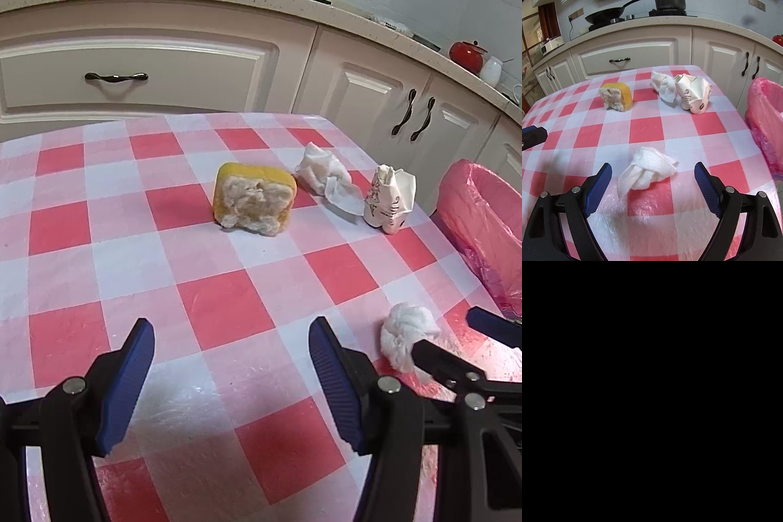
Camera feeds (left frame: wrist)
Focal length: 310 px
nearer the camera? the tissue at pixel <406, 334> or point <40, 64>
Tell me briefly.
the tissue at pixel <406, 334>
From this vantage point, how far off is point <317, 156>? Tell me briefly.
About 31.2 cm from the camera.
Which is further into the scene, point <175, 202> or point <282, 397>? Tell me briefly.
It's point <175, 202>.
Estimate depth: point <69, 264>. Tell me briefly.
About 21.1 cm.
Any idea how far point <40, 64> is from the tissue at pixel <406, 334>? Tell me briefly.
I get 72.4 cm.
